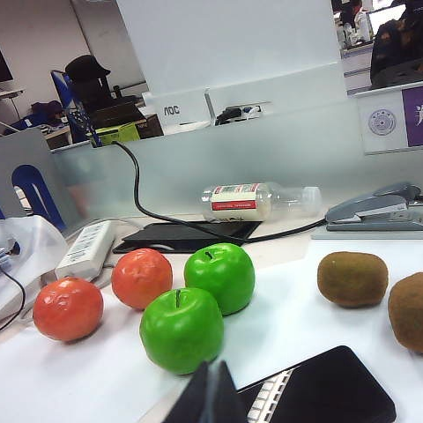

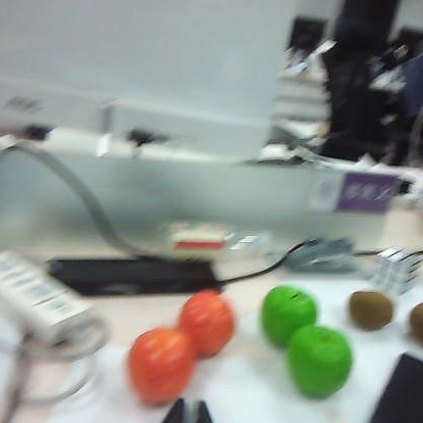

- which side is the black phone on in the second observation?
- Right
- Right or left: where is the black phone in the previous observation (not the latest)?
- Right
